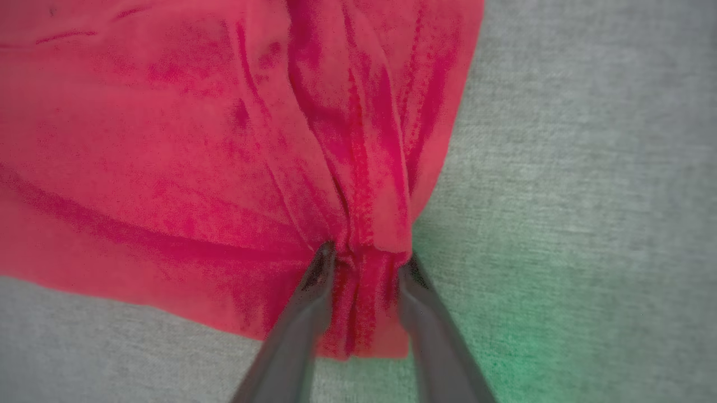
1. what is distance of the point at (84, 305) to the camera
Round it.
roughly 11 cm
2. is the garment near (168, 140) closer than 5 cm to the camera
nope
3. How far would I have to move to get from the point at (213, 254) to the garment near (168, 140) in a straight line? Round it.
roughly 4 cm
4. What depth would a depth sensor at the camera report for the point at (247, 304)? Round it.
roughly 9 cm
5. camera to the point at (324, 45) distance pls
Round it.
roughly 8 cm
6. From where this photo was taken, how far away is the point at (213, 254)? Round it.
roughly 9 cm
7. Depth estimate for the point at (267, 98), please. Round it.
roughly 8 cm
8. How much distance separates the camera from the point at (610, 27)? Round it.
roughly 8 cm
